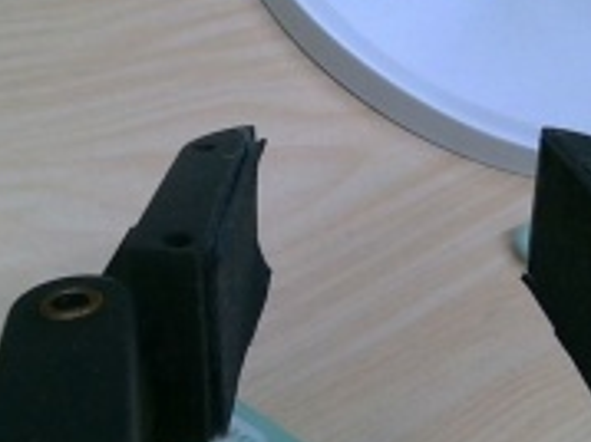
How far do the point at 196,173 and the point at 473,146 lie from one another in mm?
139

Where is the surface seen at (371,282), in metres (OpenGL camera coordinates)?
(0.020, -0.016, -0.186)

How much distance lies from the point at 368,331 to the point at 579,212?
0.092 m

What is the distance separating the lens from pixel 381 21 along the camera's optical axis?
0.744ft

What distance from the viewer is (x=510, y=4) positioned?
253mm

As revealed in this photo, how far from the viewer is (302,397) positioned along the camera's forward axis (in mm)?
164

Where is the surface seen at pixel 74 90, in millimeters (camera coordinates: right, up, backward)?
(-59, 35, -195)

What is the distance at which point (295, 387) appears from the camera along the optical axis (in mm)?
165

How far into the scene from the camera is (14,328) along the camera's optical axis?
2.83 inches

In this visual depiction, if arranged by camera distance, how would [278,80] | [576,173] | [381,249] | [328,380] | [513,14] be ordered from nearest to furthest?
[576,173] < [328,380] < [381,249] < [278,80] < [513,14]

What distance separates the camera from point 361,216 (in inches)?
7.75

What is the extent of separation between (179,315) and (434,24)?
181 millimetres

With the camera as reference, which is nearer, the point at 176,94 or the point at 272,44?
the point at 176,94

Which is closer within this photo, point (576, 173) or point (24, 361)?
point (24, 361)

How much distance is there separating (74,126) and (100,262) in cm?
4.0

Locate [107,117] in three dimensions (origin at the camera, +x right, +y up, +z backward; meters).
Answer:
(-0.049, 0.028, -0.192)

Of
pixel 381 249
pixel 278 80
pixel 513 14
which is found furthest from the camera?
pixel 513 14

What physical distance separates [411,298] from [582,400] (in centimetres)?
5.2

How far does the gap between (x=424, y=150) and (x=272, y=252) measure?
6.4cm

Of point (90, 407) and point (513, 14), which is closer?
point (90, 407)

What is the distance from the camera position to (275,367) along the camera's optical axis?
0.167 m

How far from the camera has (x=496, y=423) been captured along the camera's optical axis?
173mm

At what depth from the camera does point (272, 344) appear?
0.556 feet
